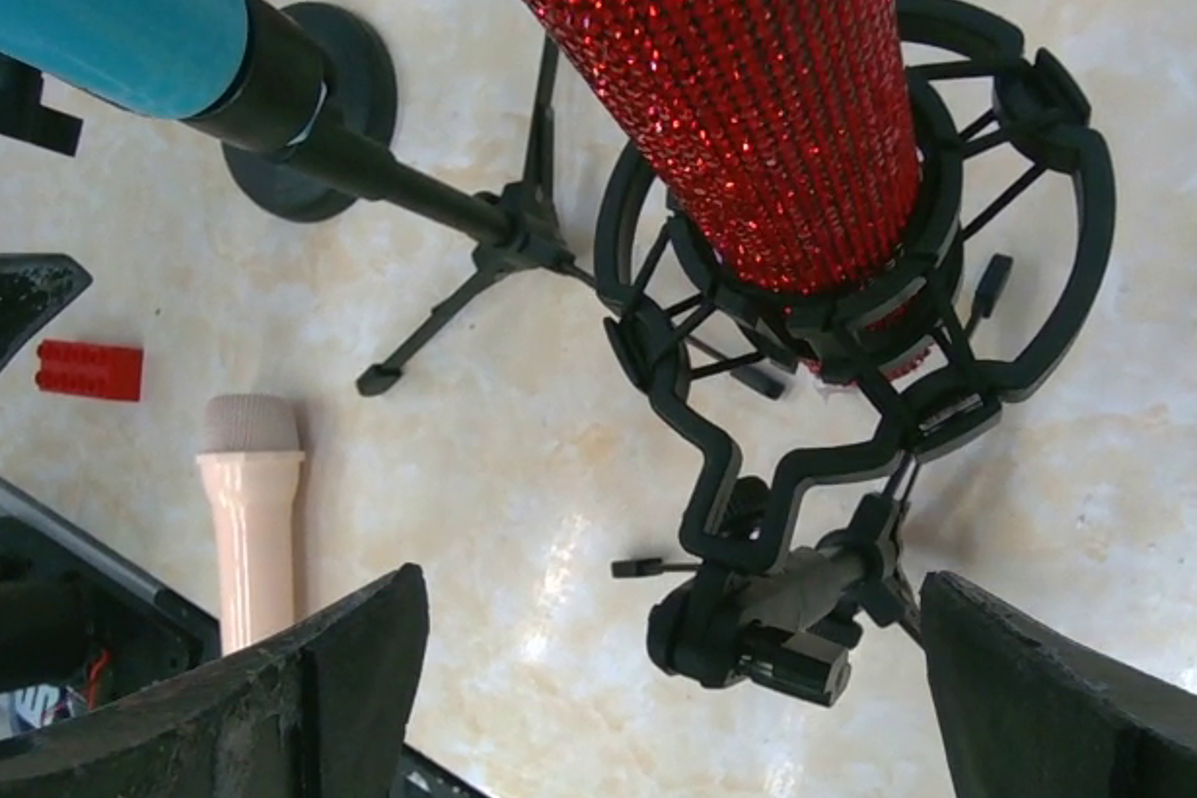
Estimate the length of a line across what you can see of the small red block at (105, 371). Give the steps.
Real size ≈ 6.1 cm
Edge pixels: (41, 365), (140, 375)
Apparent size = √((140 - 41)² + (375 - 365)²) = 100 px
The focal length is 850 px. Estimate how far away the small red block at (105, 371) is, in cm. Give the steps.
Depth = focal length · real size / apparent size = 850 · 6.1 / 100 = 51.9 cm
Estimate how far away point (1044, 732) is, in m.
0.095
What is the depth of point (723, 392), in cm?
35.2
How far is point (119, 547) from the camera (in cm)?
50.1
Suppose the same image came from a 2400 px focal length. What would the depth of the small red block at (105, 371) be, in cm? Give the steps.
Depth = focal length · real size / apparent size = 2400 · 6.1 / 100 = 146.4 cm
